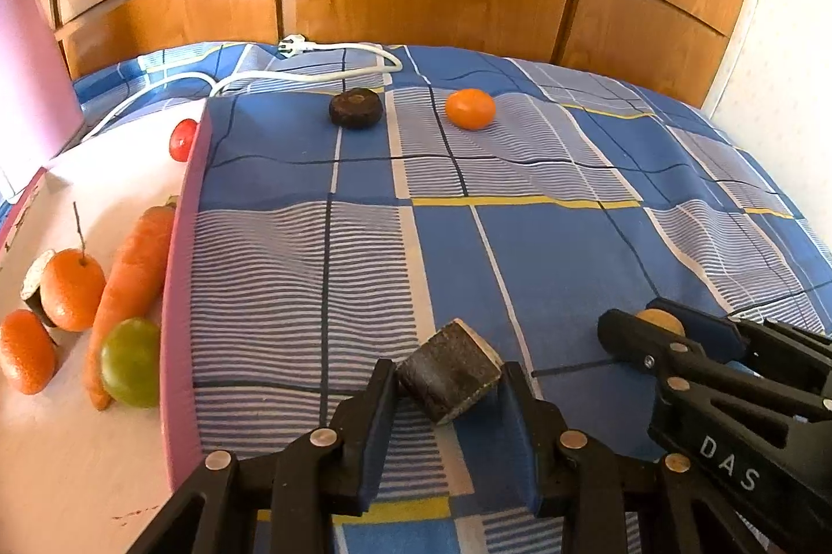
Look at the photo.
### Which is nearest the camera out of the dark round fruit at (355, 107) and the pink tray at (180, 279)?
pink tray

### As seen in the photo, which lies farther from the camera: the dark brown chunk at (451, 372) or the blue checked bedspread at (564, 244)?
blue checked bedspread

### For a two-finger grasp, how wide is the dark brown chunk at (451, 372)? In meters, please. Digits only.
0.028

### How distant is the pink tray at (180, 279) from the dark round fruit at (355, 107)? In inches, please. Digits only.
6.8

